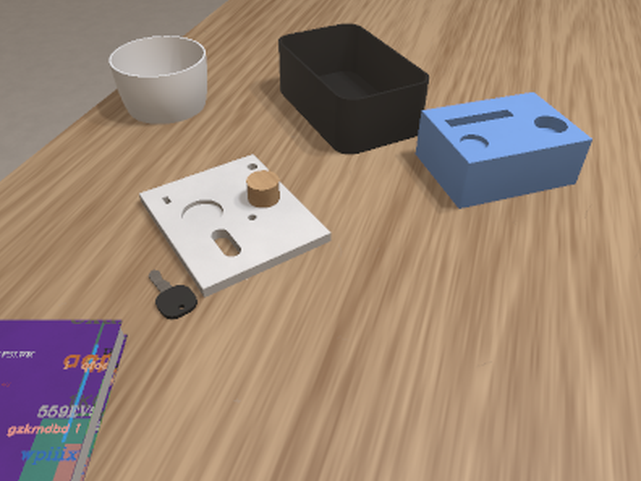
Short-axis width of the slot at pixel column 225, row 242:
1.3 cm
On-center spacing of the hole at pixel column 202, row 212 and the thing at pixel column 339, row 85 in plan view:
21.3 cm
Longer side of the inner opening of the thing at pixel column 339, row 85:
14.5 cm
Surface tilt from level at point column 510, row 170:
90 deg
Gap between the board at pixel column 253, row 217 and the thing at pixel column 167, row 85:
9.6 cm
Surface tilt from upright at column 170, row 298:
90 deg
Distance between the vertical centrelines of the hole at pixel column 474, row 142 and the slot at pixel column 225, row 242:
20.8 cm
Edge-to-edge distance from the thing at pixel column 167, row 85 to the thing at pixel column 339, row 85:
7.3 cm
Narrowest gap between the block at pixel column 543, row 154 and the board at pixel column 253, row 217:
11.2 cm
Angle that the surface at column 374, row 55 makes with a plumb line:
0 deg
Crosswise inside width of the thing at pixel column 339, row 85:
9.0 cm
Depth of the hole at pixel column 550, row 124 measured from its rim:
1.2 cm
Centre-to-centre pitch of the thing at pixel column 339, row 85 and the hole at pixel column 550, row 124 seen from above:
19.4 cm
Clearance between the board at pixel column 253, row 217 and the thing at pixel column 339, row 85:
7.2 cm
